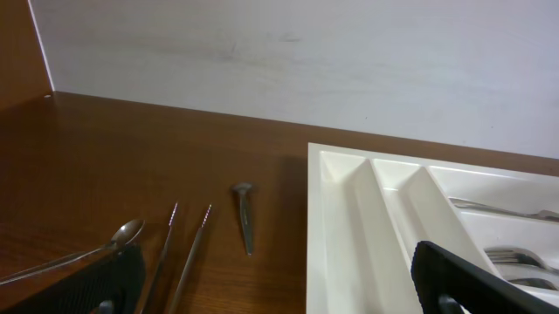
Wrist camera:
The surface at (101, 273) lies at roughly 7.4 cm from the camera.
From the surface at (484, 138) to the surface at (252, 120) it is 50.0 cm.
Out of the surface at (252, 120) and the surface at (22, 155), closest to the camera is the surface at (22, 155).
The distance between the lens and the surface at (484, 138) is 60.6 cm.
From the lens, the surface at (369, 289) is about 28.1 cm away.
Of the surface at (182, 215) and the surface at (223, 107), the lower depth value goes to the surface at (182, 215).
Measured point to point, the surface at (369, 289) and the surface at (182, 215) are 22.2 cm apart.
